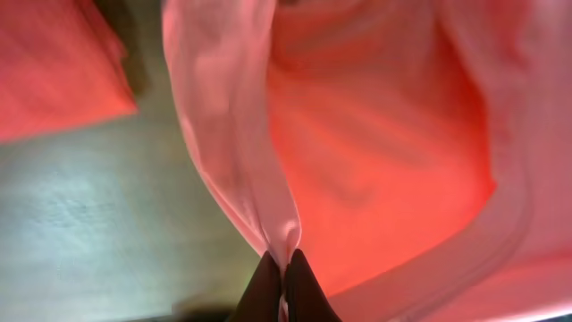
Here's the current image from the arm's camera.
### What's the camera's distance to the spot at (x=463, y=47)?
~8.7 inches

### Distance of the spot at (x=48, y=194) relative to the spot at (x=463, y=47)?
~14.1 inches

### Let me check the distance from the spot at (x=194, y=195) to the spot at (x=164, y=169).
~1.4 inches

